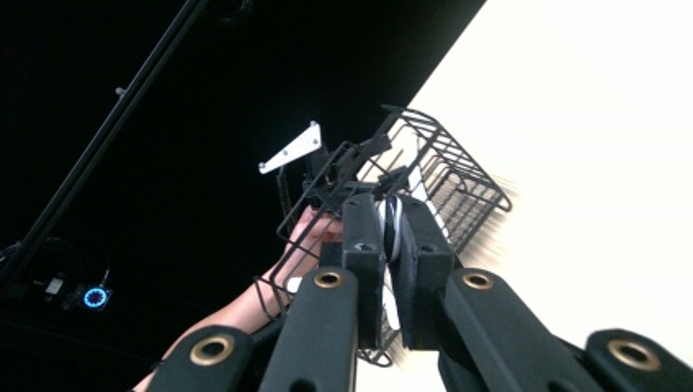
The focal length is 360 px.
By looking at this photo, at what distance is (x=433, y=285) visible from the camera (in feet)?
0.257

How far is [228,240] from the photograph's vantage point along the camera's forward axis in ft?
4.097

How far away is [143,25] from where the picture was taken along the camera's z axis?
0.877 m

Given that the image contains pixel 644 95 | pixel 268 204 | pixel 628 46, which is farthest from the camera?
pixel 268 204

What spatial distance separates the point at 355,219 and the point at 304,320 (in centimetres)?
4.0

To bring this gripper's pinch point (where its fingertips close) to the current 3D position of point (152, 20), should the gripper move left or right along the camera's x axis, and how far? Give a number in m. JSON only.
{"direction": "left", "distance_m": 0.491}

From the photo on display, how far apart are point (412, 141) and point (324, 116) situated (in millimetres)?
683

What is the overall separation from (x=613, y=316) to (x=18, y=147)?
3.964ft

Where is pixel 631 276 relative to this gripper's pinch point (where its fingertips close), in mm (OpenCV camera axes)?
(188, 49, 131)

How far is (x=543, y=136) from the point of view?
0.359 m

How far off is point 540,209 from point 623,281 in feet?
0.294

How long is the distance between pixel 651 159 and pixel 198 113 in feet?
3.349

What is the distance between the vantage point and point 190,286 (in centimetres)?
126.7

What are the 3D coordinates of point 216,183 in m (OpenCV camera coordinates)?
(-0.413, -0.038, 1.133)

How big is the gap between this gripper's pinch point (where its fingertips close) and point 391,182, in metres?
0.282

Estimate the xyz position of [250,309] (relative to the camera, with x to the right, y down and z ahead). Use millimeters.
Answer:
(-123, 147, 457)

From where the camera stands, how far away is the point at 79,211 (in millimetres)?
1007

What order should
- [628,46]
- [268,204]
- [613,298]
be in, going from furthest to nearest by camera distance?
1. [268,204]
2. [628,46]
3. [613,298]

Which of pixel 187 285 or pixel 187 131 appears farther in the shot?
pixel 187 285

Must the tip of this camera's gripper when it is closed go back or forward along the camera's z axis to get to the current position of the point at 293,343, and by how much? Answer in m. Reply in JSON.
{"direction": "back", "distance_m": 0.057}

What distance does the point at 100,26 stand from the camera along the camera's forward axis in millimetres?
849

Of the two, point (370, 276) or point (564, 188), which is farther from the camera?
point (564, 188)

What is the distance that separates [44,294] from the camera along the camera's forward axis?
1.016 m

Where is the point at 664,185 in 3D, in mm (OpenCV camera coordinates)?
(233, -8, 258)

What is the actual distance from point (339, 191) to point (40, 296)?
3.623 feet

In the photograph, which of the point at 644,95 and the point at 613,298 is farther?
the point at 644,95

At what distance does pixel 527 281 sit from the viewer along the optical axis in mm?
294
